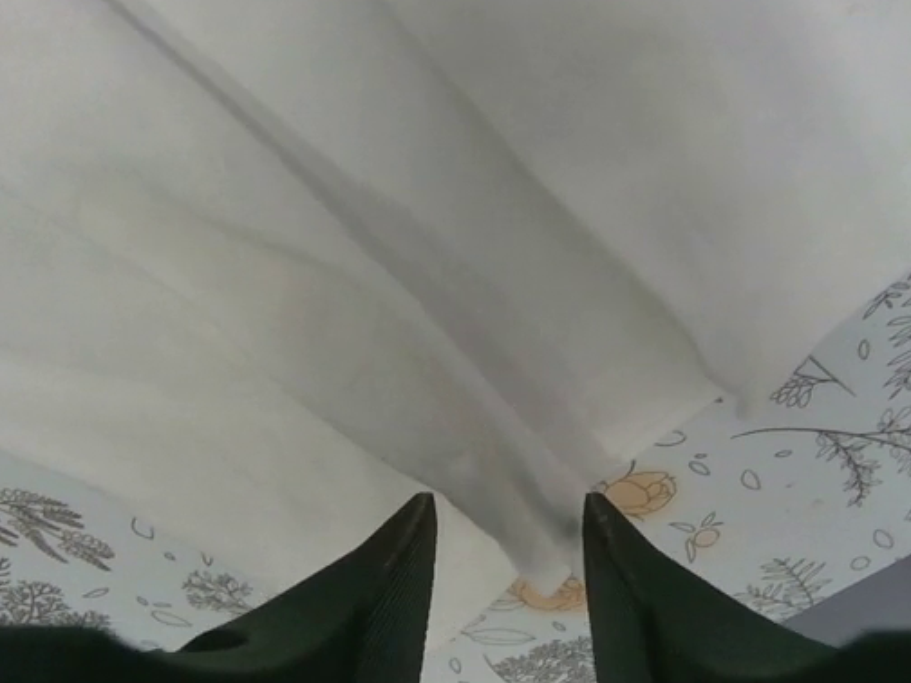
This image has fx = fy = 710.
1. Looking down from my wrist, is the shirt at (297,244) off to my left? Return a boolean.
true
2. If the end effector travels 0.04 meters straight along where it's pointed, does it stop short of the shirt at (297,244)? Return a boolean.
false
